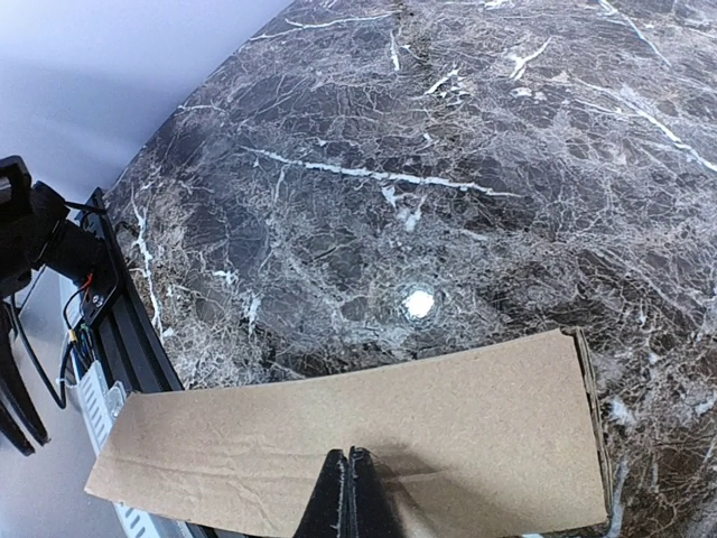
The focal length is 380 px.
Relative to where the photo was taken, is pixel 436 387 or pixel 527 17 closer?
pixel 436 387

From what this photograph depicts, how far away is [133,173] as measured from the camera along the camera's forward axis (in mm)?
493

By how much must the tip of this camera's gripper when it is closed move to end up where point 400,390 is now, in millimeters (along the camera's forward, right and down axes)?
(8, 14, -19)

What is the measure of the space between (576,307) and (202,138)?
431 millimetres

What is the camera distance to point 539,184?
208mm

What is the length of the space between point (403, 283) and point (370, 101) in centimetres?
18.1

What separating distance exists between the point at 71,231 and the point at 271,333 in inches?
12.07

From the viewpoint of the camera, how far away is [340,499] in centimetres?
6.9

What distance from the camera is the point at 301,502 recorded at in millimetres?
94

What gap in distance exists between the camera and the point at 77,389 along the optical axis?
0.32 metres

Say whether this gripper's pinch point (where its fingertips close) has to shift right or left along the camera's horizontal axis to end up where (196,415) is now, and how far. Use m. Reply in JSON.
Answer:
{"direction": "left", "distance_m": 0.055}

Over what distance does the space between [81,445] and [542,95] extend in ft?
1.65

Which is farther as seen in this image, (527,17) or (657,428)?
(527,17)

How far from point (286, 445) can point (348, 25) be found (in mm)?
468

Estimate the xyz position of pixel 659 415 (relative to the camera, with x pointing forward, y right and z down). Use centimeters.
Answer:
(12.8, 14.3, 6.7)

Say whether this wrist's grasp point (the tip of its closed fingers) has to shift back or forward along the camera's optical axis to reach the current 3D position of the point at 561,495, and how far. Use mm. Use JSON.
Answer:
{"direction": "back", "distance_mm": 26}

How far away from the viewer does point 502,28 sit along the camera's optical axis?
289 millimetres

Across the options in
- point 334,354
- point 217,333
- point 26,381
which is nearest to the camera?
point 334,354

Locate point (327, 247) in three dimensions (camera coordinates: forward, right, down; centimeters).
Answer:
(25.9, -1.4, -1.5)

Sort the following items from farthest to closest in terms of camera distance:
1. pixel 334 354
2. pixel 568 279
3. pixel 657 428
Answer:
1. pixel 334 354
2. pixel 568 279
3. pixel 657 428

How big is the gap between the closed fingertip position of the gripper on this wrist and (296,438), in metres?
0.02

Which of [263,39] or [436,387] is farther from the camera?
[263,39]

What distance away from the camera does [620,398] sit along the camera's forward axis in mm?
140

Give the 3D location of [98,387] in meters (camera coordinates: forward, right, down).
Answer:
(0.304, -0.241, 0.113)

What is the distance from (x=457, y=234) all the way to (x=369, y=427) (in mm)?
148

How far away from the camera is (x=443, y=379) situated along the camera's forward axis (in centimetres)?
9.8

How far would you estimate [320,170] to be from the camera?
0.30 m
